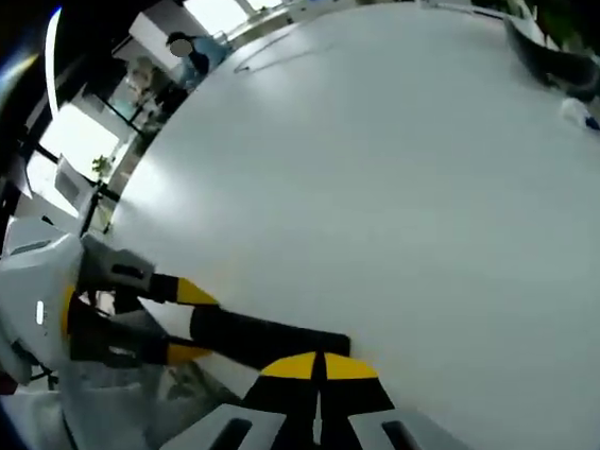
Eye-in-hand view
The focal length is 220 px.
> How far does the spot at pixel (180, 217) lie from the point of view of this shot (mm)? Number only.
305
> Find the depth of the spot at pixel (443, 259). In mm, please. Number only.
123
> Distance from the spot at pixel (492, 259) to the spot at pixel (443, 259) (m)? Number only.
0.036
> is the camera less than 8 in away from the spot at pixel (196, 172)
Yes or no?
No.
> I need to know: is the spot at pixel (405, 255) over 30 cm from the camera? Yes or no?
No.
